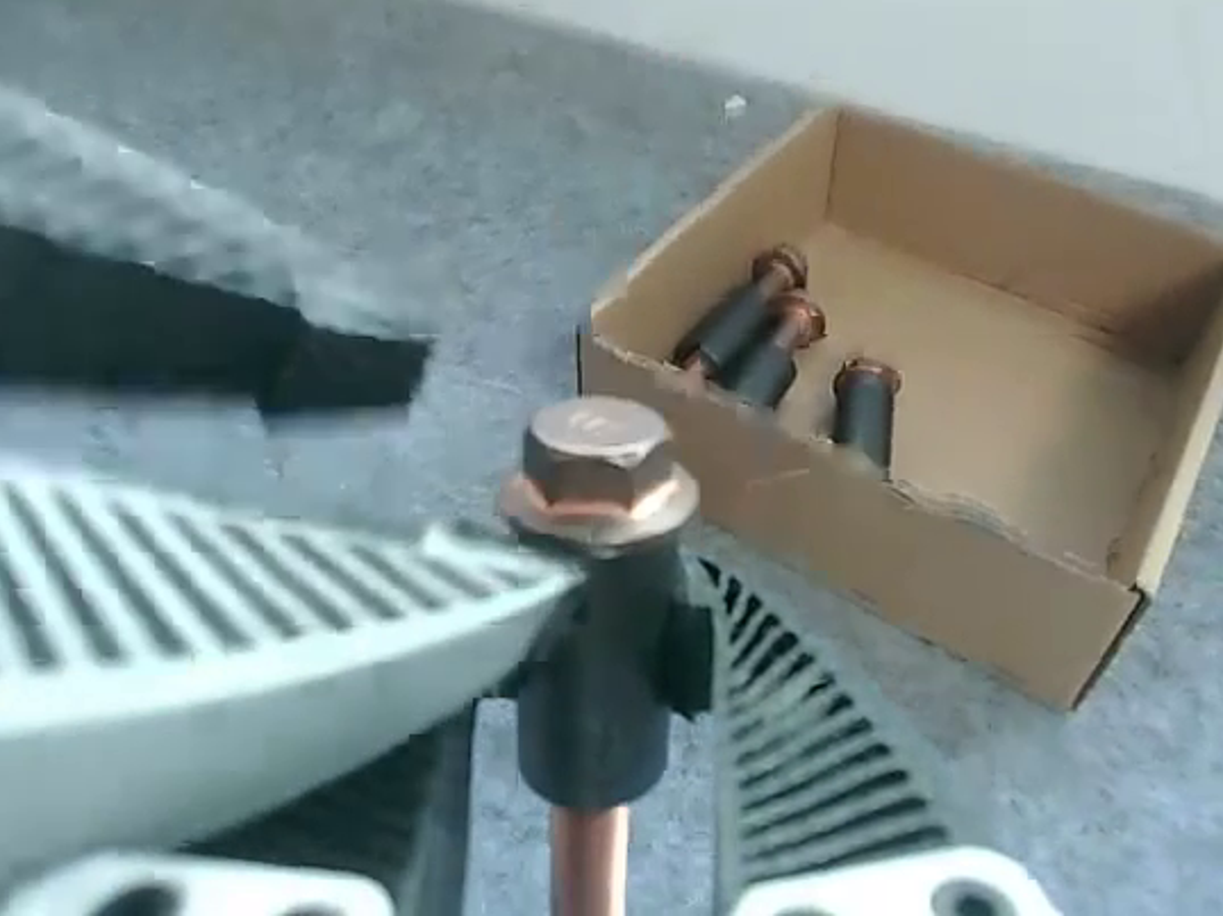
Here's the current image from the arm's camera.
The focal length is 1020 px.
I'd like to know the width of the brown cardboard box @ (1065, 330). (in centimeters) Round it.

~16 cm.

